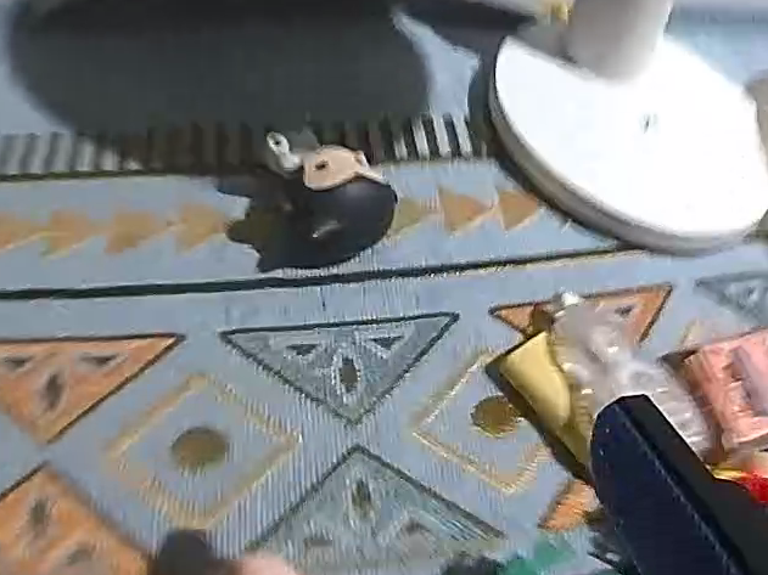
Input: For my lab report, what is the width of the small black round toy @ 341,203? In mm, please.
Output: Around 38 millimeters
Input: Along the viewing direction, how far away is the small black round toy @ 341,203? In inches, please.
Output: Around 10 inches
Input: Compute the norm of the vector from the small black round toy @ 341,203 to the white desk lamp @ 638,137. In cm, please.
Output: Around 16 centimeters
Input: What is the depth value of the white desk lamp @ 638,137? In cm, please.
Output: Around 32 centimeters
